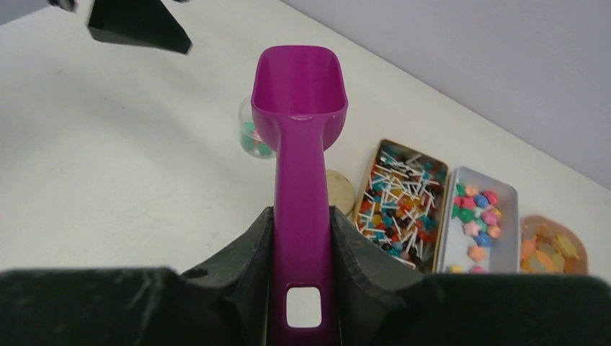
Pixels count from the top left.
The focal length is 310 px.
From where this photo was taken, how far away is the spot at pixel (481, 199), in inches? Approx. 19.0 in.
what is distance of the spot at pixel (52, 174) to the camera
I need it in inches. Approx. 16.7 in.
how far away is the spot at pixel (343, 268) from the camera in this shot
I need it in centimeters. Approx. 8.8 cm.
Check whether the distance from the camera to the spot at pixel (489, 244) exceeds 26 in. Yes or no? No.
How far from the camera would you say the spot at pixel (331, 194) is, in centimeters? Approx. 46.3 cm.
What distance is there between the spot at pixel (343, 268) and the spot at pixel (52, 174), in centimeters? Approx. 49.2 cm.
